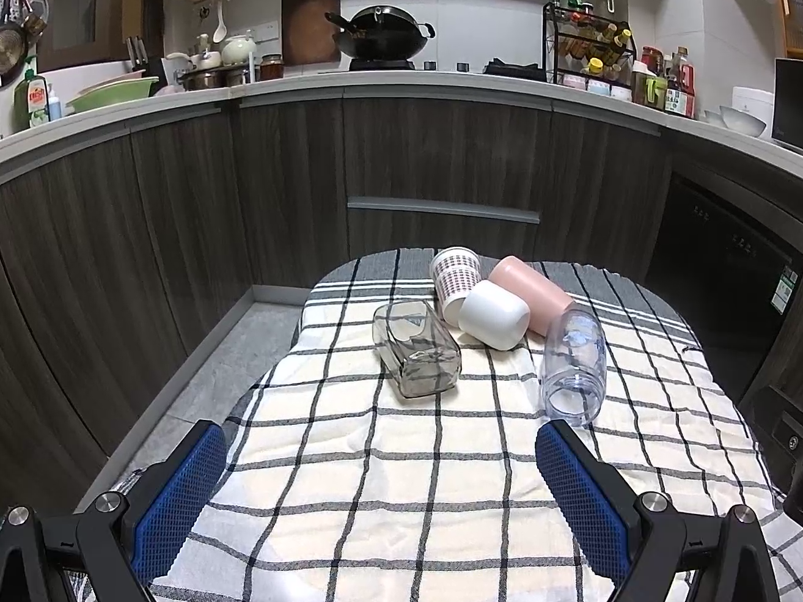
Which is farther out, the white cup at <494, 314> or the checked cloth?
=> the white cup
Of the patterned paper cup at <456, 281> and the wok, which has the smaller depth?
=> the patterned paper cup
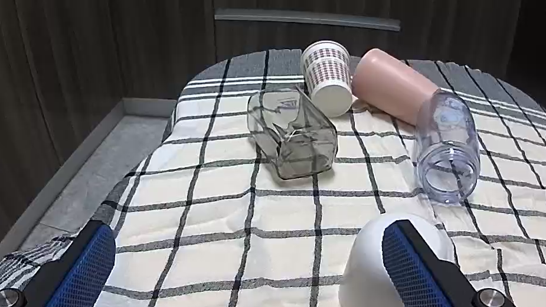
Which is farther out, the pink cup at <391, 81> or the white cup at <370, 286>?
=> the pink cup
Of the patterned paper cup at <327, 75> and the checked cloth, which has the smaller depth?
=> the checked cloth
